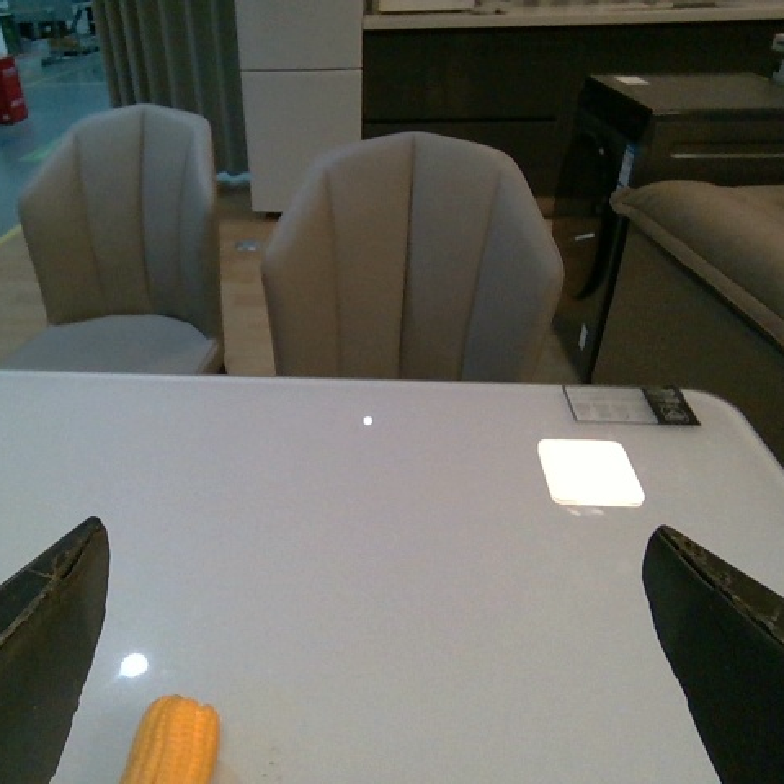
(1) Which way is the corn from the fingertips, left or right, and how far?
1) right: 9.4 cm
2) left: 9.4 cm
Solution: 2
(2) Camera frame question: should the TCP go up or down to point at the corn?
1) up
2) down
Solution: 2
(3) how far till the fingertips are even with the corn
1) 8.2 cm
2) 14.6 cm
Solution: 2
